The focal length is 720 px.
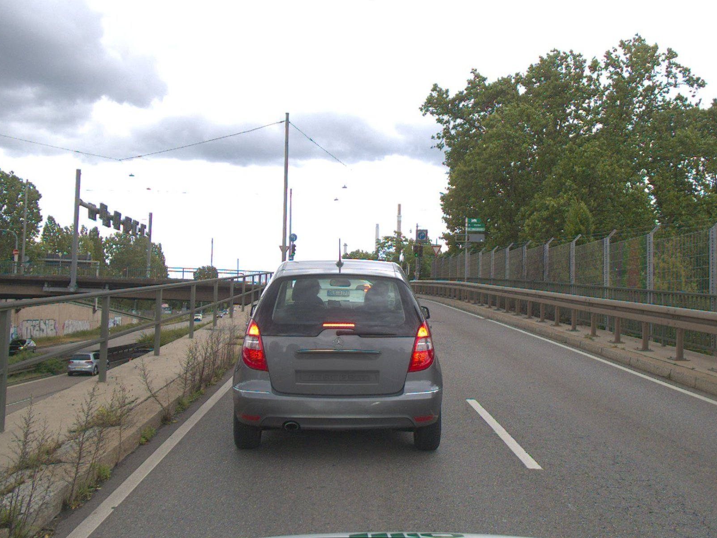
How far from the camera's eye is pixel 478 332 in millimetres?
17246

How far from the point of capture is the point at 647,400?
870 cm

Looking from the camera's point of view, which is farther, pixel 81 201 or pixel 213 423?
pixel 81 201

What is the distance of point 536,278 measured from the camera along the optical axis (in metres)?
22.8

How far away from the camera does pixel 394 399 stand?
5.63 meters

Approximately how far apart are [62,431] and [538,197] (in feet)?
95.9

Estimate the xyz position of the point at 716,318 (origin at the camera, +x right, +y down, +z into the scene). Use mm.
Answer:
(5193, 676, 10427)

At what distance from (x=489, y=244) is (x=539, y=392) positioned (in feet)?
93.1

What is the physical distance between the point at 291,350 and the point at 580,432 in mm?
3126

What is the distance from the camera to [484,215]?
3947 centimetres

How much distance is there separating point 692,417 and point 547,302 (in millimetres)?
11297

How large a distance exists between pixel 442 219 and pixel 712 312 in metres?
32.0

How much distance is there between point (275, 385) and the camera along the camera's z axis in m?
5.68

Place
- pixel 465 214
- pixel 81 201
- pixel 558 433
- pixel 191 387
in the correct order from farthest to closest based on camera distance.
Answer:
1. pixel 81 201
2. pixel 465 214
3. pixel 191 387
4. pixel 558 433

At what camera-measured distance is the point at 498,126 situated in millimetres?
35154

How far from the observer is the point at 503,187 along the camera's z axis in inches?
1481

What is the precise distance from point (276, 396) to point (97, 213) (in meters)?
58.0

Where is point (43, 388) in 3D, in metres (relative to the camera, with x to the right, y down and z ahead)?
(-17.54, 6.30, 40.55)

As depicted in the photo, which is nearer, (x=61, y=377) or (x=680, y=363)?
(x=680, y=363)

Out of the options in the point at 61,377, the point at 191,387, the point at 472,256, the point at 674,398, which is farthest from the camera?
the point at 61,377

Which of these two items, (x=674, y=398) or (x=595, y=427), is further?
(x=674, y=398)

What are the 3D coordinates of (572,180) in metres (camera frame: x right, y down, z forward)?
(9.73, -3.86, 32.71)

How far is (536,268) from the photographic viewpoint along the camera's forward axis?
2330cm
